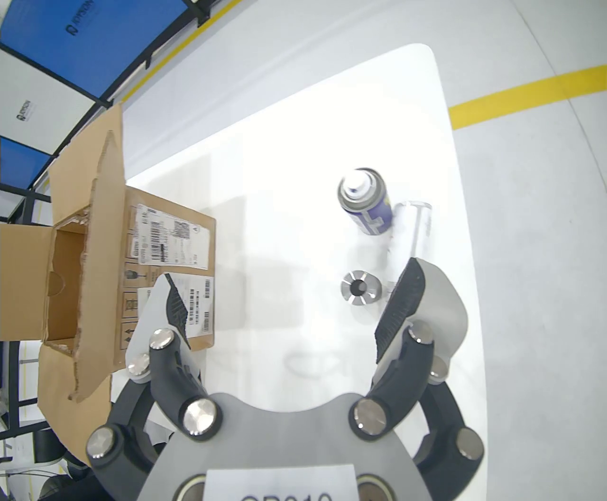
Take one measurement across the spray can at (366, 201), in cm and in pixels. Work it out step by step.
True span ≈ 4.4 cm
Opposite edges: (342, 208), (388, 196)
Apparent span = sqrt((388 - 342)^2 + (208 - 196)^2) = 48 px
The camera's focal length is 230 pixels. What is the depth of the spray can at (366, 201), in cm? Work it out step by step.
Distance from the camera = focal length * true span / apparent span = 230 * 4.4 / 48 = 21.1 cm
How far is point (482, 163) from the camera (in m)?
0.731
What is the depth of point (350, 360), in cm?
28.0
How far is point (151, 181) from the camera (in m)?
0.574
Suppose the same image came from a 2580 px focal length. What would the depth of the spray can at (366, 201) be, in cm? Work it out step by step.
Distance from the camera = focal length * true span / apparent span = 2580 * 4.4 / 48 = 236.5 cm
